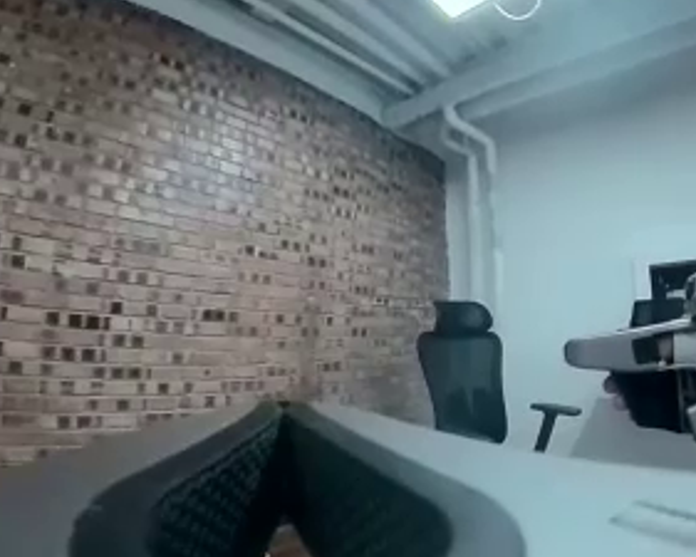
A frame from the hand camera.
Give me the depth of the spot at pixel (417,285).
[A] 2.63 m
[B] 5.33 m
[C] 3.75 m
A
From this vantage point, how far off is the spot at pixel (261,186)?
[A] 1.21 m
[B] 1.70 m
B
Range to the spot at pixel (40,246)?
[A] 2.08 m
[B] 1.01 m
B
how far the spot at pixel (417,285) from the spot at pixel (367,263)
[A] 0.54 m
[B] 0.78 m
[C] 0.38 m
A
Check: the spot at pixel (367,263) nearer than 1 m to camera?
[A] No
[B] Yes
A
